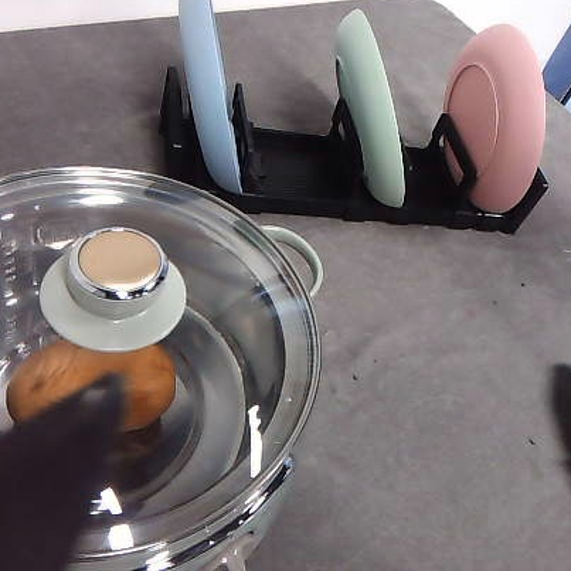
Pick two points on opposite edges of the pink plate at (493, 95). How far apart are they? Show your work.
Actual size ≈ 17.8 cm
Opposite edges: (476, 34), (522, 194)
Size in pixels = √((522 - 476)² + (194 - 34)²) = 166 px
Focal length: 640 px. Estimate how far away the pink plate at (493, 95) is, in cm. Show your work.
Distance = focal length × actual size / size in pixels = 640 × 17.8 / 166 = 68.6 cm
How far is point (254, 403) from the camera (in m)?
0.434
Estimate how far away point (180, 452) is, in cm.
42.9
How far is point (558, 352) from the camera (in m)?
0.653
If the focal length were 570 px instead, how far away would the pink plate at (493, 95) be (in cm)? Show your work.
Distance = focal length × actual size / size in pixels = 570 × 17.8 / 166 = 61.1 cm
